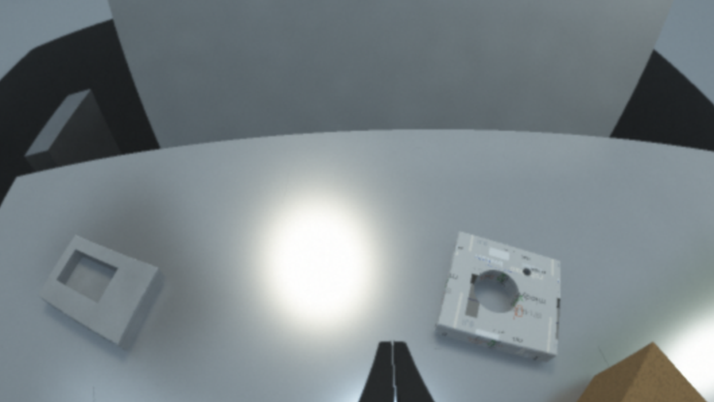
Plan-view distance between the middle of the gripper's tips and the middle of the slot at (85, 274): 20 cm
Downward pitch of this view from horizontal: 48°
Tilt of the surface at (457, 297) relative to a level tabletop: 0°
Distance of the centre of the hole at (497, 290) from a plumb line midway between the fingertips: 7 cm
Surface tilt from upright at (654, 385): 90°
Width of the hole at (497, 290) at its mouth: 3 cm
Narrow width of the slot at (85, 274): 3 cm
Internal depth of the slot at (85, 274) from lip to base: 1 cm
